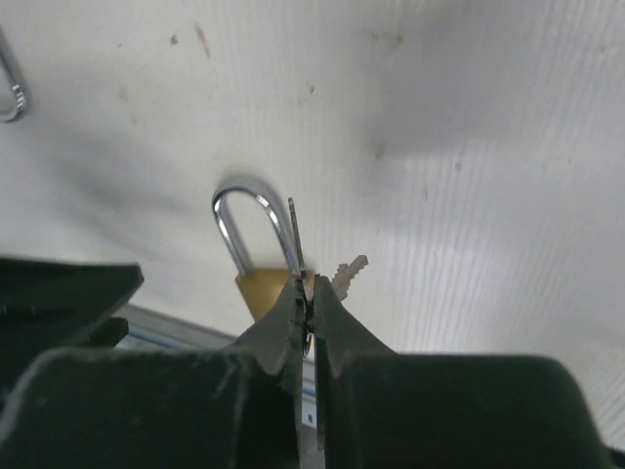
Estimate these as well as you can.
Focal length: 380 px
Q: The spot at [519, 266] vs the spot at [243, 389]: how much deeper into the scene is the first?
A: Roughly 0.156 metres.
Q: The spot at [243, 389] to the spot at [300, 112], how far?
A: 0.165 metres
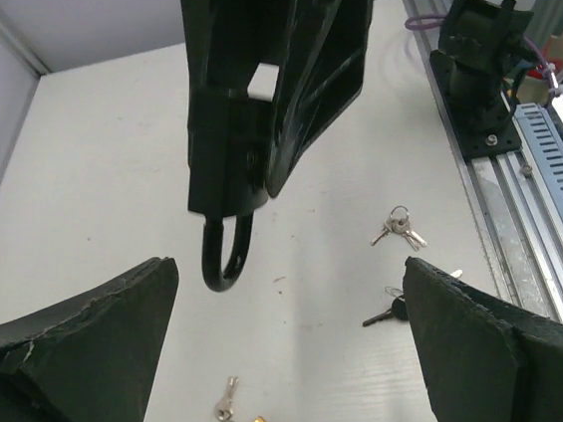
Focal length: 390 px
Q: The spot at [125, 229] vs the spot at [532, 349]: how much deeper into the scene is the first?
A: Roughly 0.482 metres.
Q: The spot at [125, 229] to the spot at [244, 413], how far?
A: 0.299 metres
